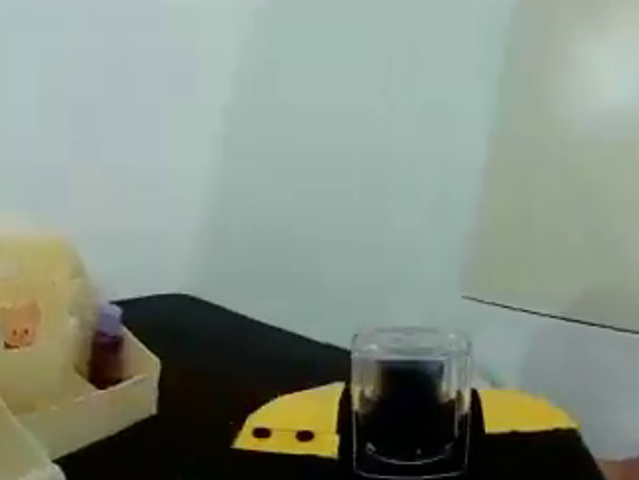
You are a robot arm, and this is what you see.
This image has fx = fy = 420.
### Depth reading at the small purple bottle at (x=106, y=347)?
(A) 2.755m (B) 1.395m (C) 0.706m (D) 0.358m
D

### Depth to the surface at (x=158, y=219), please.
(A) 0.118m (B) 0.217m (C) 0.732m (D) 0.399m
C

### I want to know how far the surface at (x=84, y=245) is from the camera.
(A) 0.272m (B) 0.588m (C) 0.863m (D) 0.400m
B

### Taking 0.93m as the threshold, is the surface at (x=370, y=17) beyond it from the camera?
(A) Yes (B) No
B

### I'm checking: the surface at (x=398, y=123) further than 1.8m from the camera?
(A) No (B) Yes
A

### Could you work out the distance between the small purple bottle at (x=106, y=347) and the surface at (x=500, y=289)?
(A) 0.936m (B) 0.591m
B

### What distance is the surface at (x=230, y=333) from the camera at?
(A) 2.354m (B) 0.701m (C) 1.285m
B

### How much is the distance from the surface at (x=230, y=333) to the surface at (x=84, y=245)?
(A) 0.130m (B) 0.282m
B

